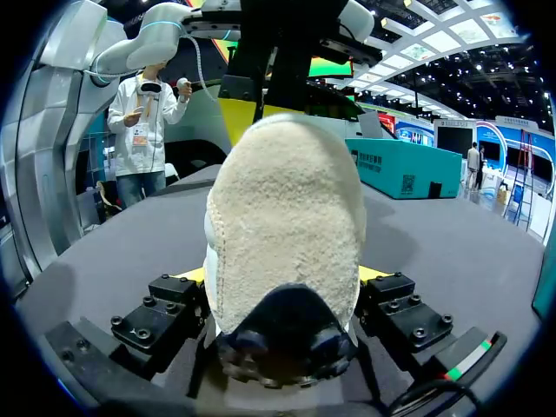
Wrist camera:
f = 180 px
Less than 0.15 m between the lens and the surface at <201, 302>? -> Yes
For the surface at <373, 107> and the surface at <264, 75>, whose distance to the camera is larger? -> The surface at <373, 107>
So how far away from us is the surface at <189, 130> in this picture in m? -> 2.36 m
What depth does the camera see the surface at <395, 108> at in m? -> 5.59 m
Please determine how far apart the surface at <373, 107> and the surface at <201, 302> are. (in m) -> 7.66 m
